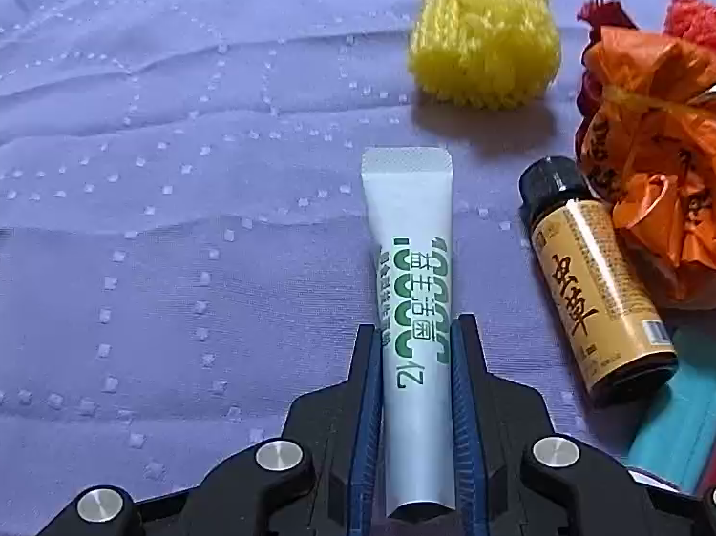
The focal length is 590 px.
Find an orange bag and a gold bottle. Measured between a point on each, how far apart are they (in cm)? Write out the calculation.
Orange bag: pixel (694, 187), depth: about 14.3 cm
Gold bottle: pixel (599, 292), depth: about 13.8 cm
Gap across the image: about 3.9 cm
Depth gap = 14.3 - 13.8 = 0.5 cm
Total distance = sqrt(gap across the image^2 + depth gap^2) = sqrt(3.9^2 + 0.5^2) = 3.9 cm
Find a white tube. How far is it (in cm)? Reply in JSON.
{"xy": [412, 320], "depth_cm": 12.0}
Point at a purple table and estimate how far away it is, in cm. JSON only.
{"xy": [26, 225], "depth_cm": 16.0}
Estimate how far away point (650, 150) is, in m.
0.153
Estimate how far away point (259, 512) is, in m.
0.063
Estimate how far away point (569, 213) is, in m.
0.154
